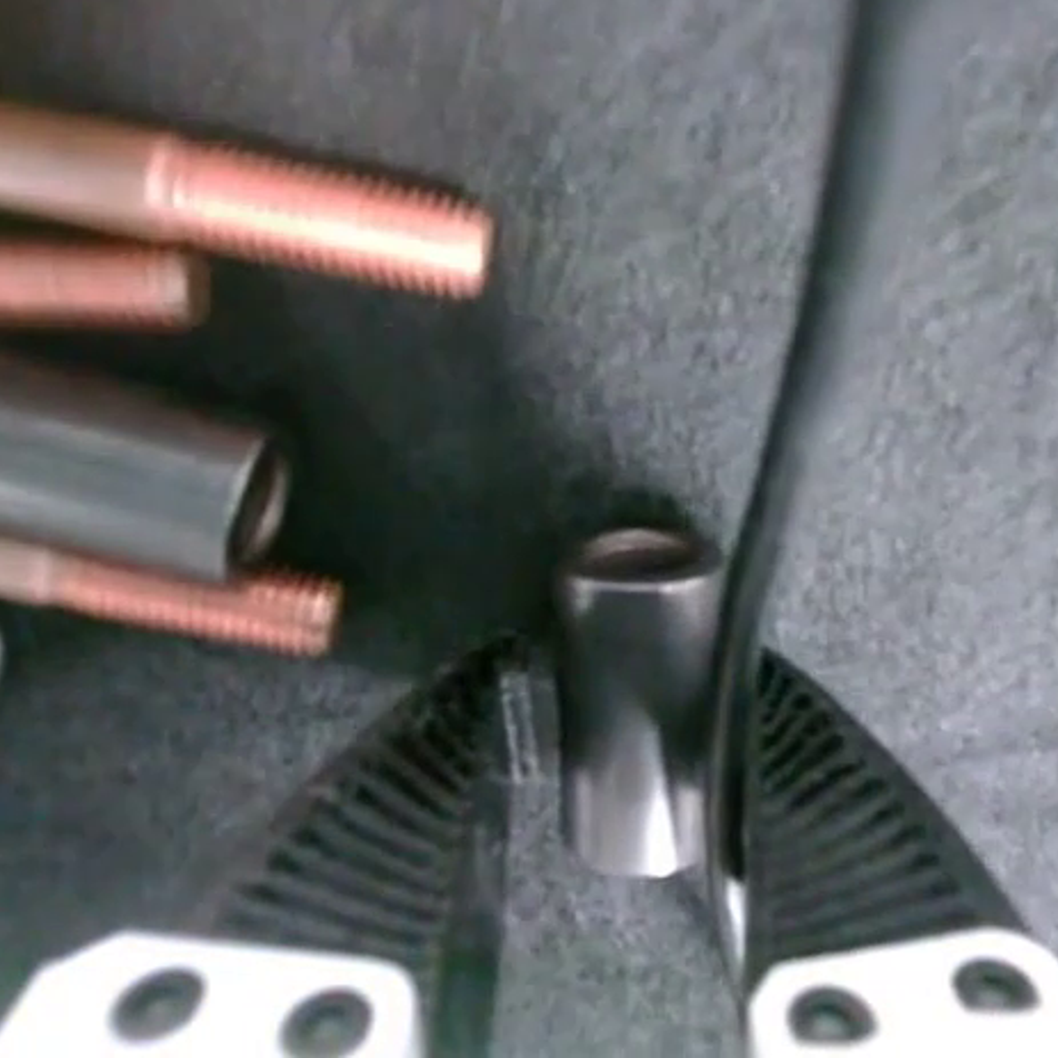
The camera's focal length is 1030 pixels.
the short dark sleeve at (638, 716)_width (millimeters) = 15
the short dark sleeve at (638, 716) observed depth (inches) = 4.2
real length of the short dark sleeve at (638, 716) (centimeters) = 3.8
